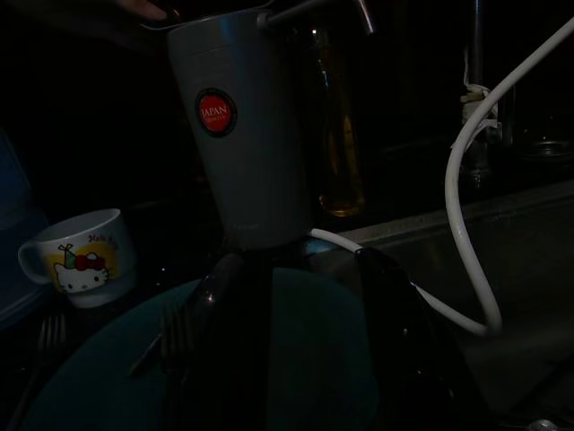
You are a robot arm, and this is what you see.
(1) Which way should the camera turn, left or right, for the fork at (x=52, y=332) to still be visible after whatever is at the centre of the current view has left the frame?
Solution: left
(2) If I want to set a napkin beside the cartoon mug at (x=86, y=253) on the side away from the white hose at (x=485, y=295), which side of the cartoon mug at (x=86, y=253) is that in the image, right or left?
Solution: left
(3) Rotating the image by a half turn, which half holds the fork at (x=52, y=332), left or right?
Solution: right
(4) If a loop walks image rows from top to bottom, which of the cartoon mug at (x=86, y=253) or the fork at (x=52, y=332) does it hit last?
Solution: the fork
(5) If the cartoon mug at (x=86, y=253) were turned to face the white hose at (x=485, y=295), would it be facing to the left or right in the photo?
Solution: right
